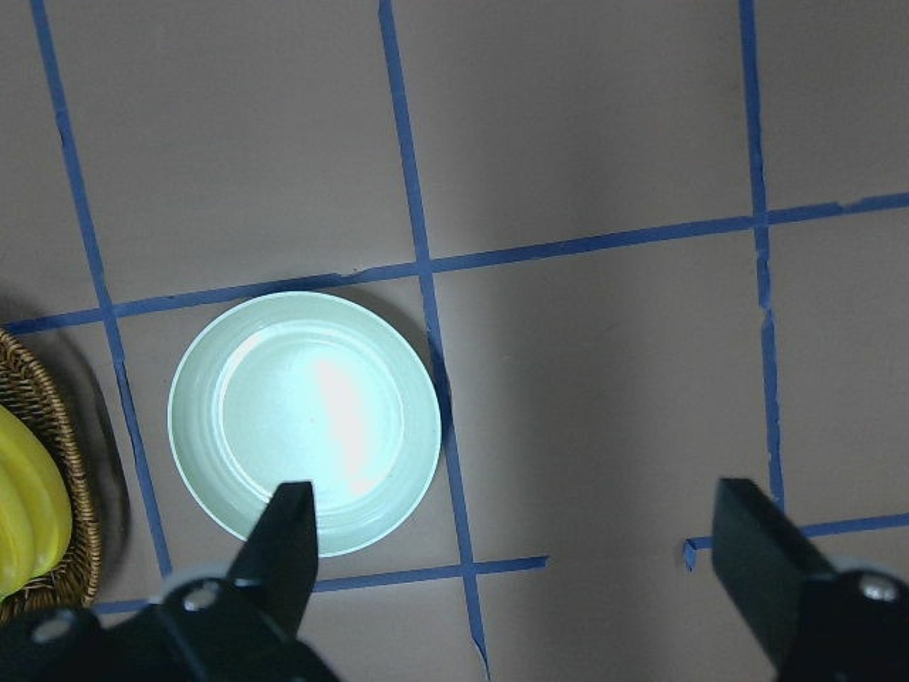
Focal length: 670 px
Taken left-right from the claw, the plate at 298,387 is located 140mm to the left.
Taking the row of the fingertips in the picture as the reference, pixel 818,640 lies below it.
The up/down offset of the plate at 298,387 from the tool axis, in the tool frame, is 63mm down.
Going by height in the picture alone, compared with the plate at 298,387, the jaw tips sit lower.
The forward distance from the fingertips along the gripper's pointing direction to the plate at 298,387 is 315mm.
